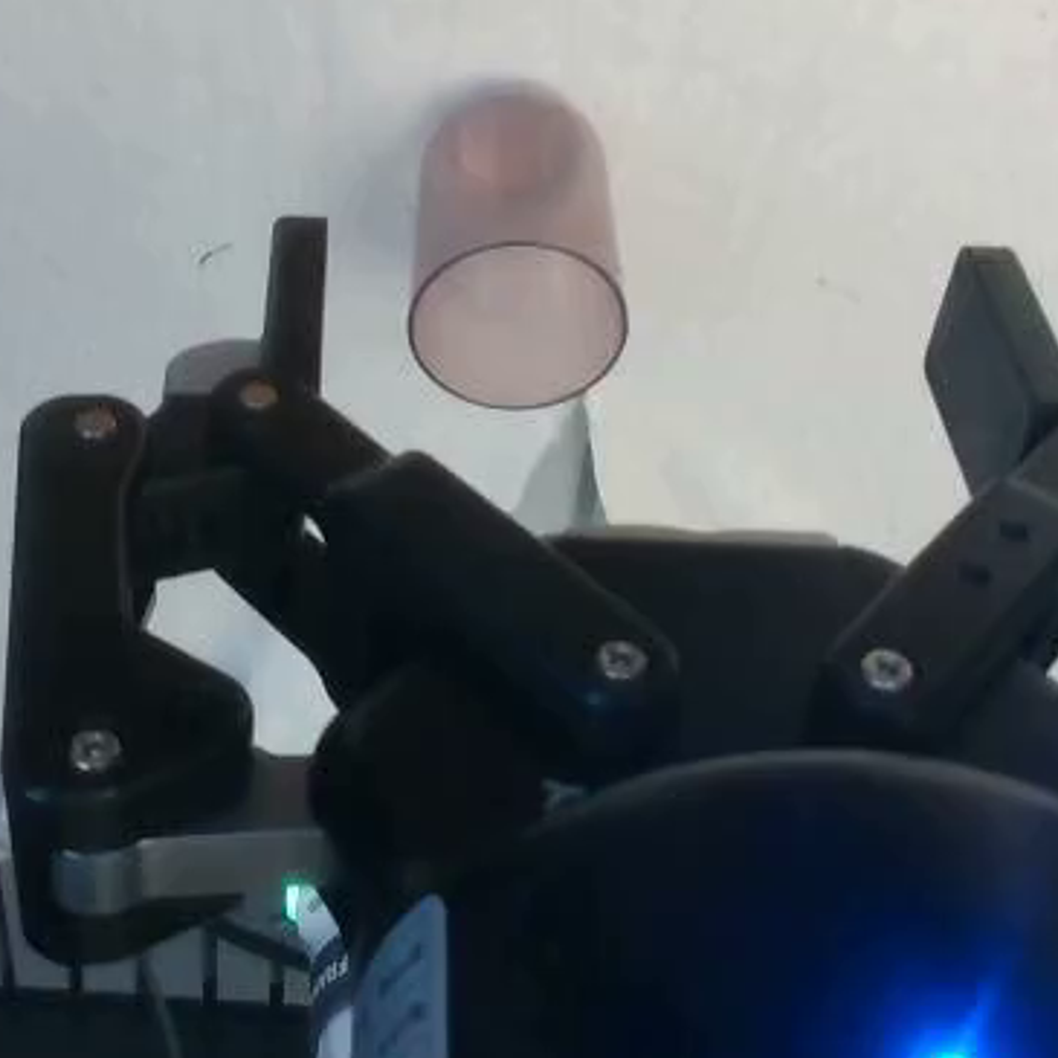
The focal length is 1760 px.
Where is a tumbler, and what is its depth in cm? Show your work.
Location: (514, 247)
Edge pixels: (415, 247), (615, 247)
Size in the image = 615 − 415 = 200 px
Real size ≈ 6.2 cm
Distance from the camera = focal length × real size / size in the image = 1760 × 6.2 / 200 = 54.6 cm
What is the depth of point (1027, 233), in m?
0.622
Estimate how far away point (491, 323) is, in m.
0.547
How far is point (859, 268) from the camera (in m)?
0.636
